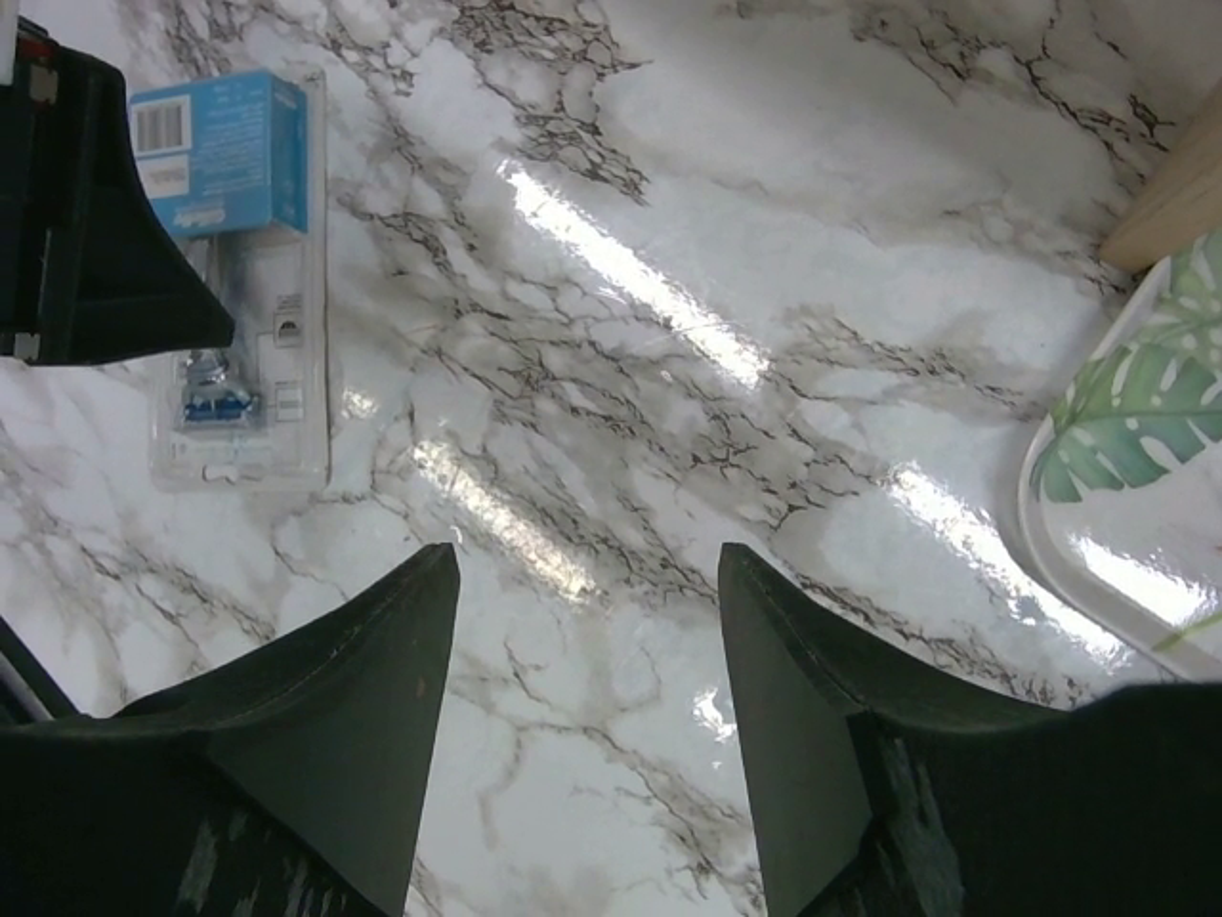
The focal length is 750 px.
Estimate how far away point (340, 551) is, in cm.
34.4
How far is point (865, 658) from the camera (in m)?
0.09
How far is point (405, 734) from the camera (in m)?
0.11
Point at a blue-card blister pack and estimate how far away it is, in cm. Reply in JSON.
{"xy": [231, 148], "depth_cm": 33.3}
